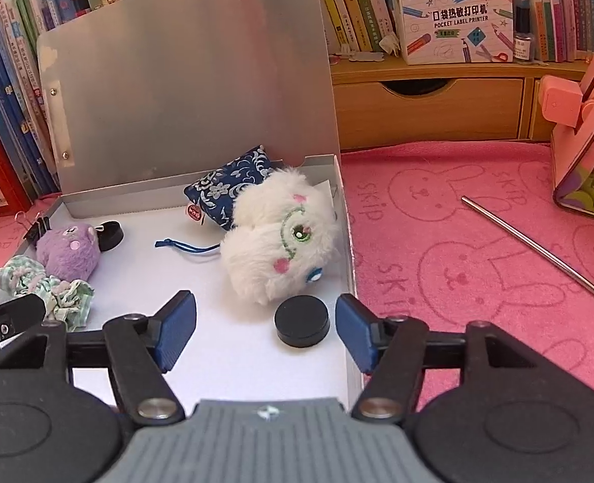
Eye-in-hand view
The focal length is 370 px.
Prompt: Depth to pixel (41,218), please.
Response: Roughly 32 cm.

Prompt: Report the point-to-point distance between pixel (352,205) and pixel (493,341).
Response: roughly 24 cm

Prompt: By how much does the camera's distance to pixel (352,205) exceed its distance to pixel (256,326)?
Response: The gap is 8 cm.

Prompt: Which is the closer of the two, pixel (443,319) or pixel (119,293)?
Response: Pixel (443,319), it seems.

